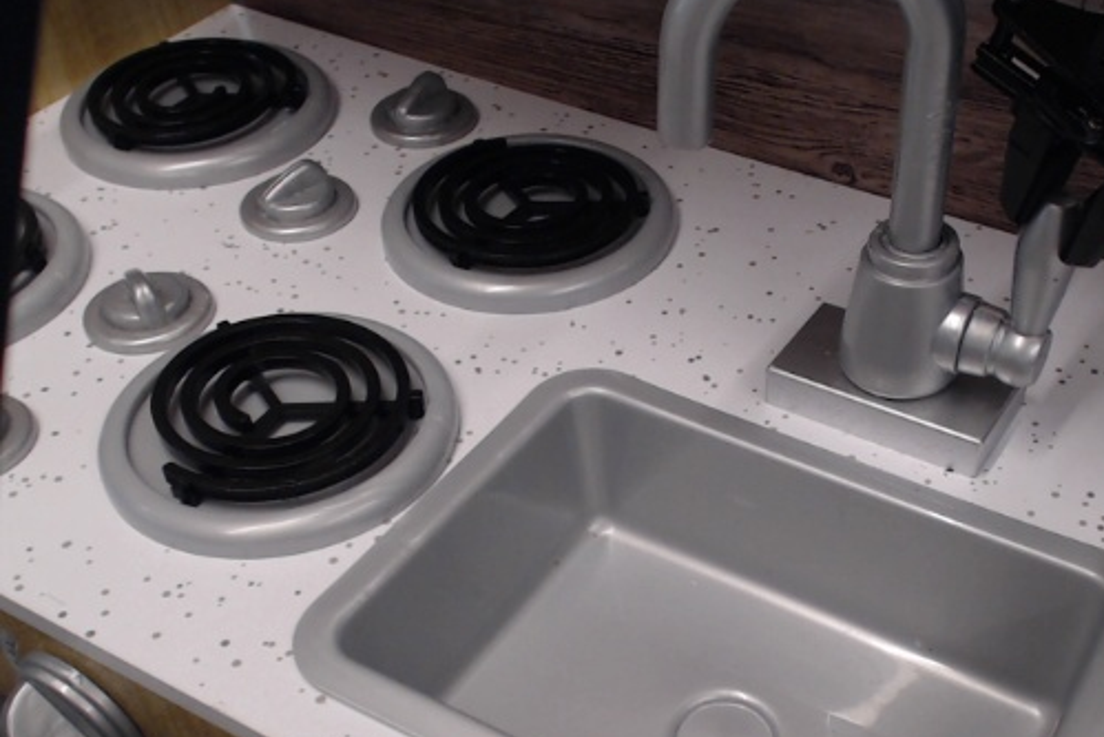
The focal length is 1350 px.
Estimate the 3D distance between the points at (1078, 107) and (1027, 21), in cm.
3.2
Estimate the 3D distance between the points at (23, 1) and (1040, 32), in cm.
34.9
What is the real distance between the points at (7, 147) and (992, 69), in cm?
36.2
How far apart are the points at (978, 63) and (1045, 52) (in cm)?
3.2
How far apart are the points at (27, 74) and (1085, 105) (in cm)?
36.2
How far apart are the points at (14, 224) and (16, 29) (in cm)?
1.9
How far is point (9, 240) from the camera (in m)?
0.14
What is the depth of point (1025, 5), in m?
0.42
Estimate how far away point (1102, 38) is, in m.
0.39
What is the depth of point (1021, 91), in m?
0.43
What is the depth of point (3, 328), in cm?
14.0
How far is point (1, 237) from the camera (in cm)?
13.5
